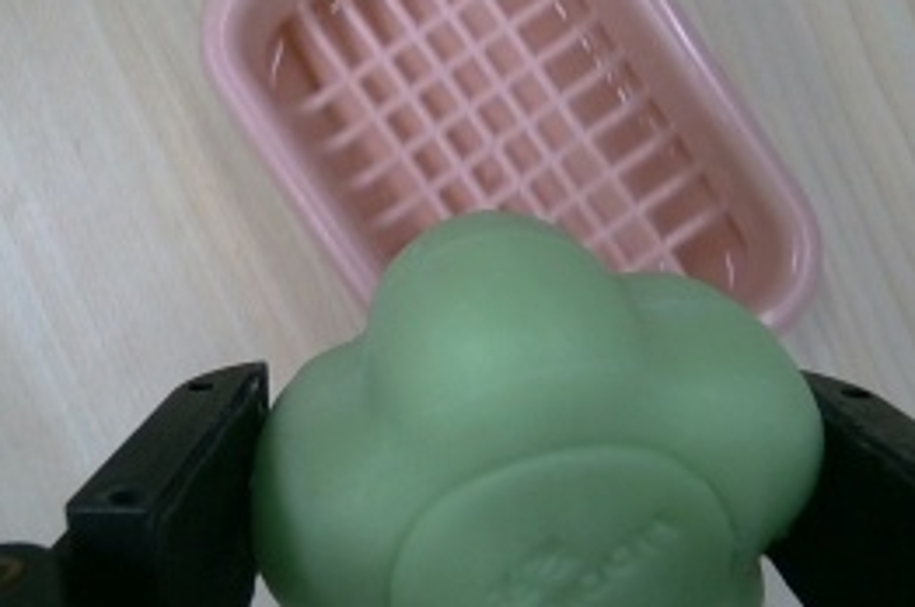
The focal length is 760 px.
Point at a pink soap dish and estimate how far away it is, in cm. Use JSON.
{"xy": [459, 75], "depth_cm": 16.6}
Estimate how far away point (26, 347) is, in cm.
17.7
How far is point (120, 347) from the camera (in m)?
0.18
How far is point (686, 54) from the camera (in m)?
0.16
